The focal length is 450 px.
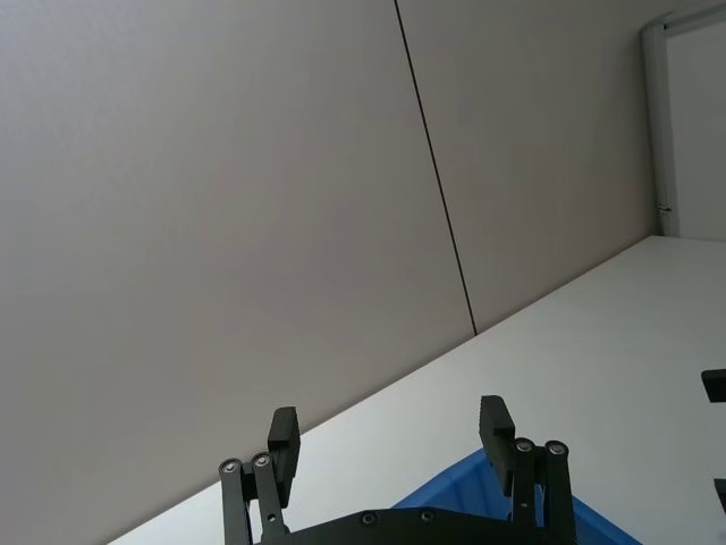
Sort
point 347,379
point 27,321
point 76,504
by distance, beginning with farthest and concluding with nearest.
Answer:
point 347,379
point 76,504
point 27,321

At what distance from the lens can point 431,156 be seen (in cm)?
59.6

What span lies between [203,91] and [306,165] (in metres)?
0.13

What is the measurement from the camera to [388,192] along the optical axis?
1.890 ft

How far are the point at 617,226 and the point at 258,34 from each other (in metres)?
0.66

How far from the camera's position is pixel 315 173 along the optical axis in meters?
0.53

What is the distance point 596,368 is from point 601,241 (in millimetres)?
326

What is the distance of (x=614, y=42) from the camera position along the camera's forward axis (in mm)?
696

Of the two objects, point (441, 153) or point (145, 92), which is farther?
point (441, 153)

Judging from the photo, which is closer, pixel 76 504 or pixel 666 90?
pixel 76 504

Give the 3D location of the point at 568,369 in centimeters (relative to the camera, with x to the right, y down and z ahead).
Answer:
(24.4, 12.4, 53.3)

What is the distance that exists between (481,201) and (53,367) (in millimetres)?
552

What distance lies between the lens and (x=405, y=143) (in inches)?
22.68

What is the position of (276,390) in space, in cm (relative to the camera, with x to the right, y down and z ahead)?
(-10.8, 15.2, 54.7)

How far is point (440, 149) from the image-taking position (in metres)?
0.60

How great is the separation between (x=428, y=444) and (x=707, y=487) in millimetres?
242

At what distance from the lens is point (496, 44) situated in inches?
23.88

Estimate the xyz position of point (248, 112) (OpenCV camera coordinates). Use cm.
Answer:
(-12.6, -16.6, 48.5)

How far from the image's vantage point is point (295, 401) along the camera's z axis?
0.56 m

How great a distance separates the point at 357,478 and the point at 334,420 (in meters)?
0.11

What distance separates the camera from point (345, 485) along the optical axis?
0.46 metres

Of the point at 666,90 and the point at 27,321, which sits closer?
the point at 27,321

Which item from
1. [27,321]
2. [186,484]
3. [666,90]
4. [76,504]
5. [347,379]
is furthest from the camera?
[666,90]
